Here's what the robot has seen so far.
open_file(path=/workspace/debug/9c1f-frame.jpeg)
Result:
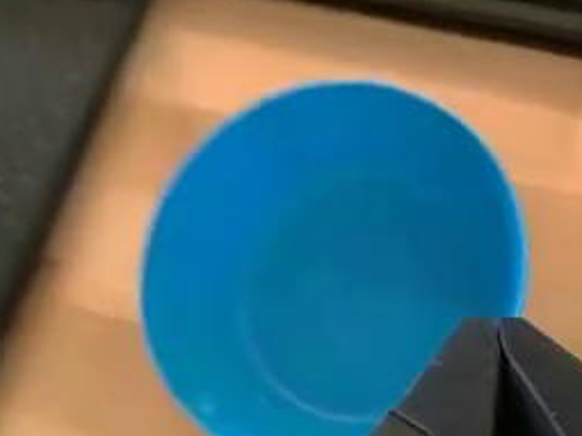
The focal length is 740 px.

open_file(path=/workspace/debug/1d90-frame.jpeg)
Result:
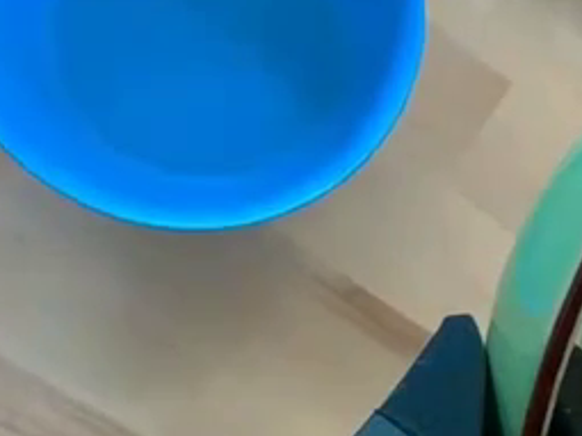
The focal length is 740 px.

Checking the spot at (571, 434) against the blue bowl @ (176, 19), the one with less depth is the spot at (571, 434).
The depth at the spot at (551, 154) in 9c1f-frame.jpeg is 25 centimetres.
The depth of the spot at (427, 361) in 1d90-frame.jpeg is 9 centimetres.
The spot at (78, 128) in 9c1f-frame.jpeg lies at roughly 31 centimetres from the camera.
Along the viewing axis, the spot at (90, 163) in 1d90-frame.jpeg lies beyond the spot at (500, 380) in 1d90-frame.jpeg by 14 centimetres.
